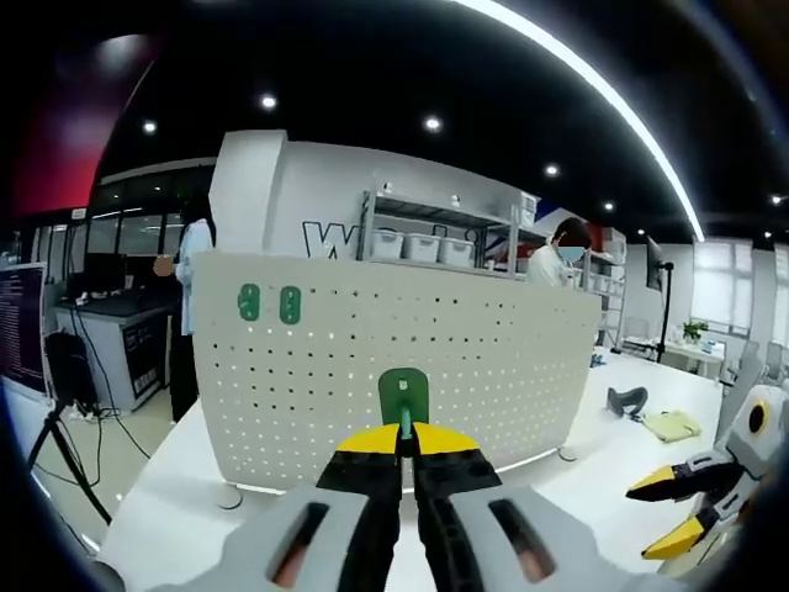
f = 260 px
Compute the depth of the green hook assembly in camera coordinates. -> 0.121 m
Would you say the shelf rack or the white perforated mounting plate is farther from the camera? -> The shelf rack
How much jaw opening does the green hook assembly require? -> 0.023 m
